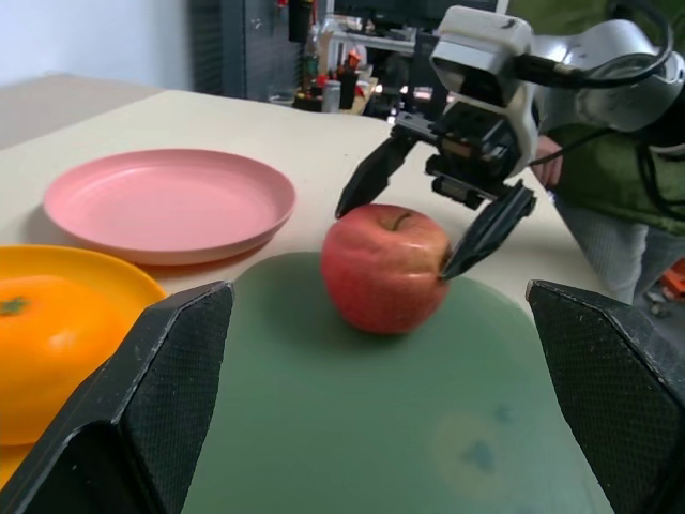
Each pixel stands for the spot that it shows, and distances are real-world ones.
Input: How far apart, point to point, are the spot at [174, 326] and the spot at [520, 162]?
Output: around 24.6 cm
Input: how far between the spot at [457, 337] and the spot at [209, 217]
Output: around 22.2 cm
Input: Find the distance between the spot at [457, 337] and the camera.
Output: around 26.3 cm
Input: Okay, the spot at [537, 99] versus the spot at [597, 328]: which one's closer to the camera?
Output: the spot at [597, 328]
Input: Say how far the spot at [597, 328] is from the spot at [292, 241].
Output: around 28.7 cm
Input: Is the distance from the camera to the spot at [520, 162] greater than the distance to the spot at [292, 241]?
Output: no
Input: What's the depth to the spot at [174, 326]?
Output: around 7.0 cm
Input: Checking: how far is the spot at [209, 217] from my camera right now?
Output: around 35.6 cm
